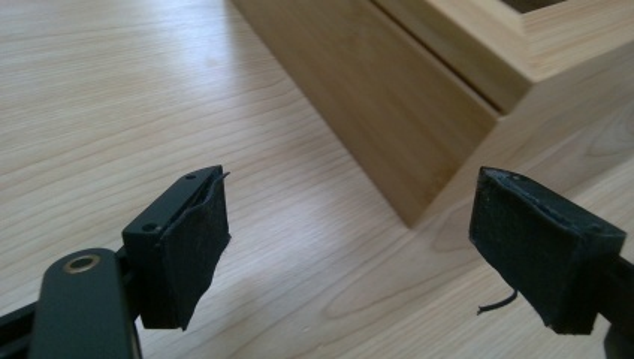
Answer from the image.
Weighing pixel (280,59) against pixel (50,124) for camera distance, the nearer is pixel (50,124).
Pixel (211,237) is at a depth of 0.085 metres.
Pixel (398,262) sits 0.144 metres from the camera.
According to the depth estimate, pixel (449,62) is 0.101 metres from the camera.
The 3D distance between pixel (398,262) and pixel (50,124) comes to 0.183 metres.
